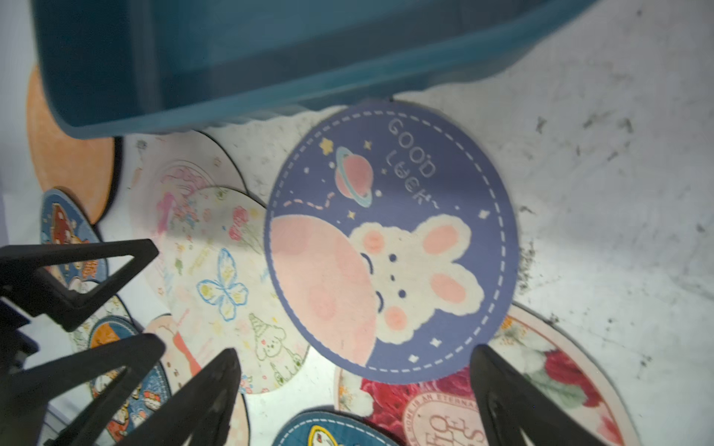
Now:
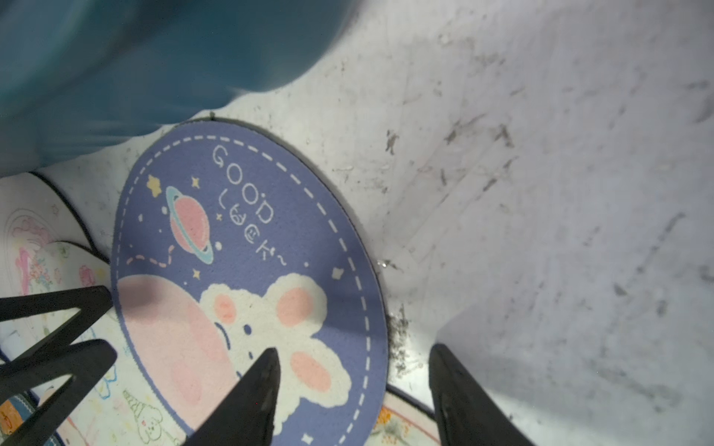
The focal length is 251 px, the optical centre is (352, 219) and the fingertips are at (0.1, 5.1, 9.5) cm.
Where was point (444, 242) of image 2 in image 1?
[572, 194]
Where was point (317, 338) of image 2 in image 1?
[457, 263]
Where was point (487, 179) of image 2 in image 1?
[611, 153]
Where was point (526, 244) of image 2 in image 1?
[635, 197]
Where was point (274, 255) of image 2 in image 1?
[429, 200]
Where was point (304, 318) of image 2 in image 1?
[448, 248]
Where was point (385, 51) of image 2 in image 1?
[546, 66]
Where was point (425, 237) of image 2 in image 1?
[558, 190]
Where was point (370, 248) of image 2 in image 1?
[512, 197]
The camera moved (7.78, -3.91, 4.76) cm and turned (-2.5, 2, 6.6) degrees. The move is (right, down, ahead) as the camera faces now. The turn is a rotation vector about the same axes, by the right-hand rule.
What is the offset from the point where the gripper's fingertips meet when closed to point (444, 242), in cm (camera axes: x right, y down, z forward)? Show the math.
Same point in image 1: (572, 194)
Lens distortion: small
With the camera's turn undone = (572, 194) rotated by (2.5, -2, -6.6) degrees = (554, 160)
Parallax in x = 554 - 444 = 110 px
Pixels from centre = 554 - 352 = 202 px
Depth = (focal length * move right - pixels from centre * move ahead) / parallax = (251 * 7.78 - 202 * 4.76) / 110 = (1952.78 - 961.52) / 110 = 991.26 / 110 = 9.0 cm
Right of the camera = (x - centre x) * depth / focal length = (444 - 352) * 9.0 / 251 = 3.3 cm
Down from the camera = (y - centre y) * depth / focal length = (242 - 219) * 9.0 / 251 = 0.8 cm
Offset = (right, down, depth) - fingertips = (3.3, 0.8, 9.0) - (0.1, 5.1, 9.5) = (3.2, -4.3, -0.5) cm
Is that point where the fingertips would close? no
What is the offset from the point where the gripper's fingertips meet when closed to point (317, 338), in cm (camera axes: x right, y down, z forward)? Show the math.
Same point in image 1: (457, 263)
Lens distortion: small
With the camera's turn undone = (457, 263) rotated by (2.5, -2, -6.6) degrees = (450, 240)
Parallax in x = 450 - 317 = 133 px
Pixels from centre = 450 - 352 = 98 px
Depth = (focal length * move right - pixels from centre * move ahead) / parallax = (251 * 7.78 - 98 * 4.76) / 133 = (1952.78 - 466.48) / 133 = 1486.3 / 133 = 11.2 cm
Right of the camera ~ -1.6 cm
Down from the camera ~ 4.9 cm
Offset = (right, down, depth) - fingertips = (-1.6, 4.9, 11.2) - (0.1, 5.1, 9.5) = (-1.7, -0.2, 1.7) cm
Is that point where the fingertips would close? maybe
